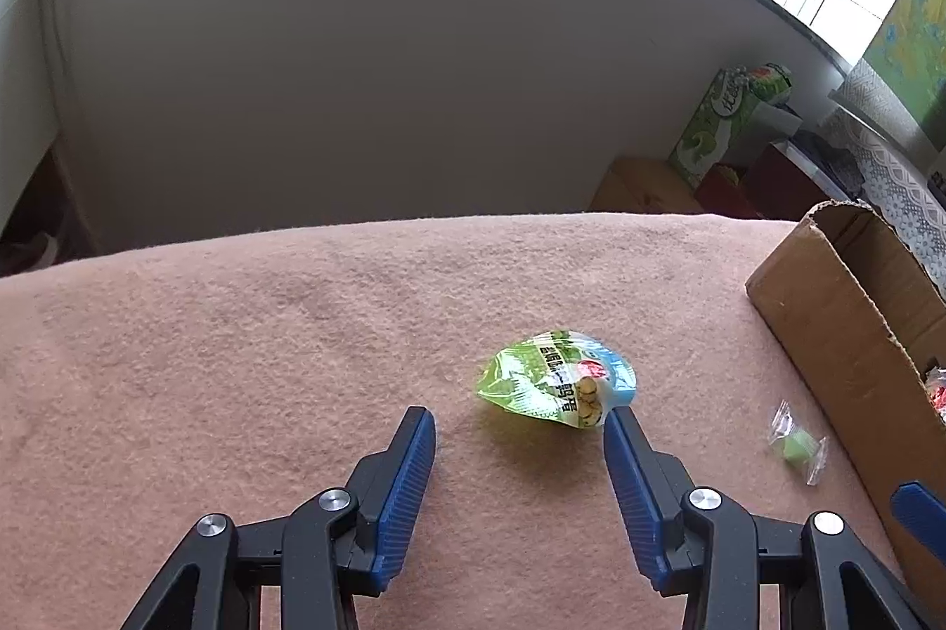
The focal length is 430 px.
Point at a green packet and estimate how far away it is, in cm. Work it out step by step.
Pixel: (561, 376)
Endpoints: (491, 359), (635, 393)
Size in the image = √((635 − 491)² + (393 − 359)²) = 148 px
Real size ≈ 4.9 cm
Distance from the camera = focal length × real size ÷ size in the image = 430 × 4.9 ÷ 148 = 14.2 cm
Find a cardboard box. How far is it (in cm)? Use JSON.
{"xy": [842, 293], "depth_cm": 16.4}
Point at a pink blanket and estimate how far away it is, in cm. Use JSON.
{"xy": [229, 378], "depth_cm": 11.8}
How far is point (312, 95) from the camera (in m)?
0.478
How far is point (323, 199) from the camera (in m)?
0.626
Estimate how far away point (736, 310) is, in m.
0.215
